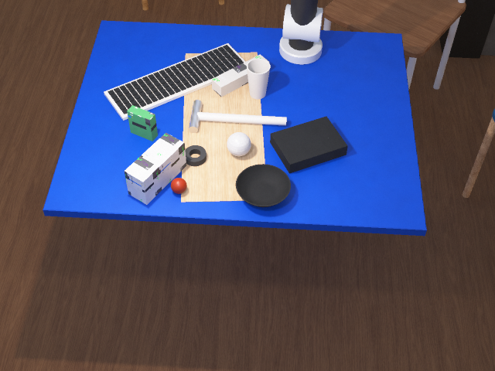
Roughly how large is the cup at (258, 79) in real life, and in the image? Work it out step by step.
True size ≈ 11.5 cm
Edge pixels: (258, 59), (258, 98)
Size in the image = 98 − 59 = 39 px
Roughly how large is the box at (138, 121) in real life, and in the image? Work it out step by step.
True size ≈ 8.6 cm
Edge pixels: (127, 117), (156, 128)
Size in the image = √((156 − 127)² + (128 − 117)²) = 31 px
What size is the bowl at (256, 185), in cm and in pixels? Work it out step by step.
True size ≈ 14.3 cm
Edge pixels: (236, 185), (290, 185)
Size in the image = 290 − 236 = 54 px
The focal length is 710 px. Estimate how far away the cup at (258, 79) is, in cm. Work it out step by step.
Distance from the camera = focal length × true size / size in the image = 710 × 11.5 / 39 = 209.4 cm
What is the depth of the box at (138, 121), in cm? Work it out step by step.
Distance from the camera = focal length × true size / size in the image = 710 × 8.6 / 31 = 197.0 cm
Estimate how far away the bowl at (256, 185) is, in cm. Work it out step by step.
Distance from the camera = focal length × true size / size in the image = 710 × 14.3 / 54 = 188.0 cm
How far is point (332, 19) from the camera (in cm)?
274.7
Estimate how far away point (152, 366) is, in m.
2.29
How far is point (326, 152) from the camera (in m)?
1.92
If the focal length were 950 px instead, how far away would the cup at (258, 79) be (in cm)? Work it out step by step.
Distance from the camera = focal length × true size / size in the image = 950 × 11.5 / 39 = 280.1 cm
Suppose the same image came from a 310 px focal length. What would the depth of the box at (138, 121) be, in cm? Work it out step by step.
Distance from the camera = focal length × true size / size in the image = 310 × 8.6 / 31 = 86.0 cm
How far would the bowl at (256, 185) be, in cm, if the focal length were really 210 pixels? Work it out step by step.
Distance from the camera = focal length × true size / size in the image = 210 × 14.3 / 54 = 55.6 cm
